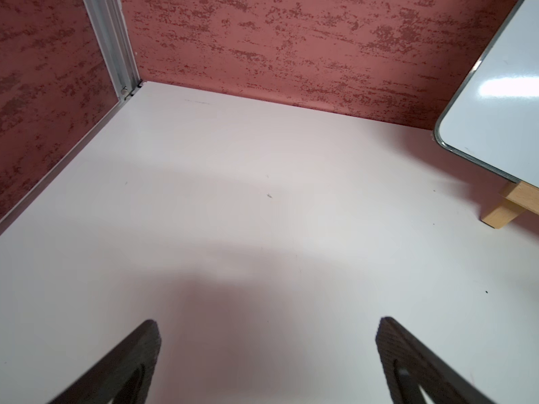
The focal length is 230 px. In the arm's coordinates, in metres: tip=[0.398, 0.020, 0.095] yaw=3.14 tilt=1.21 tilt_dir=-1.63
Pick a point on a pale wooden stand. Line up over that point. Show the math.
Pale wooden stand: pixel (525, 197)
Going straight down, the gripper lands at: (251, 366)
Gap right in the image ≈ 0.274 m
Gap up in the image ≈ 0.131 m
Image right, in the arm's axes = (cos(yaw), sin(yaw)) = (cos(3.14), sin(3.14)) = (-1.000, 0.002)
Image up, in the arm's axes = (-sin(yaw), cos(yaw)) = (-0.002, -1.000)
Move = gap right · image right + gap up · image up = 0.274 · (-1.000, 0.002) + 0.131 · (-0.002, -1.000) = (-0.274, -0.130) m
New position = tip + move = (0.398, 0.020) + (-0.274, -0.130) = (0.124, -0.110) m
Distance to move = √((-0.274)² + (-0.130)²) = 0.303 m
Lined up before the move (within 0.02 m)? 0.303 ≥ 0.02, so no
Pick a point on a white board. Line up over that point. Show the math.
White board: pixel (516, 121)
Going straight down, the gripper lands at: (251, 366)
Gap right in the image ≈ 0.258 m
Gap up in the image ≈ 0.186 m
Image right, in the arm's axes = (cos(yaw), sin(yaw)) = (cos(3.14), sin(3.14)) = (-1.000, 0.002)
Image up, in the arm's axes = (-sin(yaw), cos(yaw)) = (-0.002, -1.000)
Move = gap right · image right + gap up · image up = 0.258 · (-1.000, 0.002) + 0.186 · (-0.002, -1.000) = (-0.258, -0.185) m
New position = tip + move = (0.398, 0.020) + (-0.258, -0.185) = (0.140, -0.165) m
Distance to move = √((-0.258)² + (-0.185)²) = 0.317 m
Lined up before the move (within 0.02 m)? 0.317 ≥ 0.02, so no
